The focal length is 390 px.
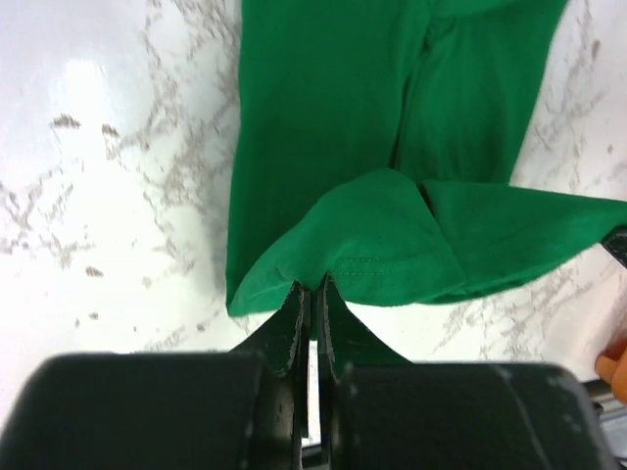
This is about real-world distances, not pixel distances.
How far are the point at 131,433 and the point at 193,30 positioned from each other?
215 mm

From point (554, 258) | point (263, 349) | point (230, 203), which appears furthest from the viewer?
point (230, 203)

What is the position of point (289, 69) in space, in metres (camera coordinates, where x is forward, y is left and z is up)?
(0.214, 0.016, 0.094)

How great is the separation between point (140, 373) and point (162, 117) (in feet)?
0.684

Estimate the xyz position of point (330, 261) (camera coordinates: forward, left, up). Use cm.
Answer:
(14.9, -0.5, -1.0)

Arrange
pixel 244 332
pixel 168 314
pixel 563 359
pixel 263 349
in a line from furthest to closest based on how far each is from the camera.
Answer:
pixel 563 359
pixel 244 332
pixel 168 314
pixel 263 349

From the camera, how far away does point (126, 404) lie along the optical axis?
31mm

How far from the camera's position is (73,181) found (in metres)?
0.212

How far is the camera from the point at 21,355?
0.813 ft

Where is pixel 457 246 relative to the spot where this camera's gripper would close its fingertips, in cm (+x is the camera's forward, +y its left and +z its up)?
(2.8, -6.6, 1.4)

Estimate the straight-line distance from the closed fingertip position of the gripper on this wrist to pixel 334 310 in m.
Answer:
0.045

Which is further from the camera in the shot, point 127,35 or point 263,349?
point 127,35

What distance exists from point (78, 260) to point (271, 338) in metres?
0.200

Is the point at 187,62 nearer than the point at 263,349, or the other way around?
the point at 263,349

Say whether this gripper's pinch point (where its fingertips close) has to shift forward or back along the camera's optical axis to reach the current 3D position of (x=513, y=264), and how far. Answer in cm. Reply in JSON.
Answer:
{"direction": "forward", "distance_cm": 3.1}

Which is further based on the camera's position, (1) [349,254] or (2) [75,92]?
(2) [75,92]

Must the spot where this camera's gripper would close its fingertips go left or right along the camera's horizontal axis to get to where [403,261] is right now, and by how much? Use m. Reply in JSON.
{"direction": "right", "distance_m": 0.036}

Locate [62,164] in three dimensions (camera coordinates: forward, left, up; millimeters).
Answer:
(207, 140, 39)

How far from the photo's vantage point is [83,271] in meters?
0.236

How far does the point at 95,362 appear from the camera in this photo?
1.32 inches

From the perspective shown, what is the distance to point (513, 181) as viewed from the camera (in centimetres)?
31.5

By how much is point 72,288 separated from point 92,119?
0.107m

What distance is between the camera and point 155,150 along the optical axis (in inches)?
8.61

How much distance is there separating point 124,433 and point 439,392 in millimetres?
25

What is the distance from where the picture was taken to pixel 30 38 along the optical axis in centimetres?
18.0

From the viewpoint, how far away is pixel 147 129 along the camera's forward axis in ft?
0.698

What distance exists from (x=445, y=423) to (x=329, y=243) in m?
0.118
